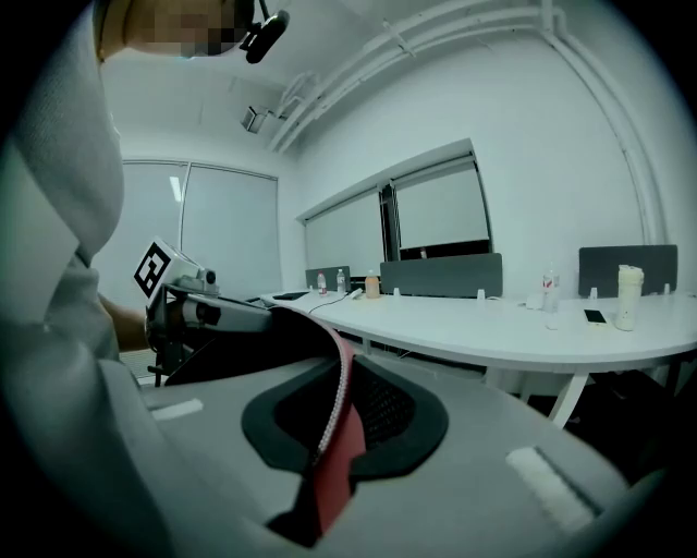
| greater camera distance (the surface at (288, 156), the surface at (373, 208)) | the surface at (288, 156) |
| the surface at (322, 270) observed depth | 1.69 metres |
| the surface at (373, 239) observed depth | 1.47 metres |
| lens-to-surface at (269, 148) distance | 1.76 metres |
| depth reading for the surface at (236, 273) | 1.61 metres |
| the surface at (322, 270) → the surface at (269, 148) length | 1.85 metres |
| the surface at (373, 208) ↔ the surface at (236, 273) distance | 1.58 metres |
